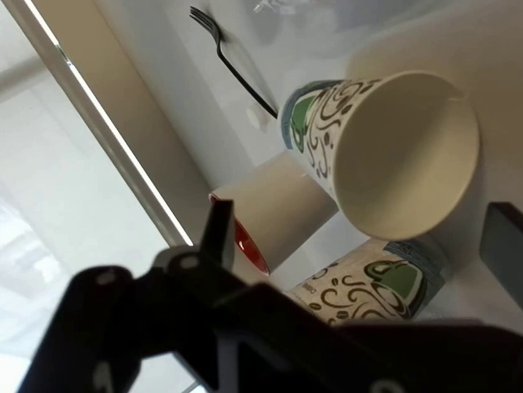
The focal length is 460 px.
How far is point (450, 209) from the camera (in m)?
0.256
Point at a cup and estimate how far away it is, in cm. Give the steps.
Location: (381, 133)
Endpoints: (303, 166), (478, 147)
Span in the image = √((478 − 303)² + (166 − 147)²) = 176 px
Physical span ≈ 9.6 cm
Depth = focal length × physical span ÷ span in the image = 460 × 9.6 ÷ 176 = 25.1 cm
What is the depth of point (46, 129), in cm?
102.0
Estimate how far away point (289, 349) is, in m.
0.080
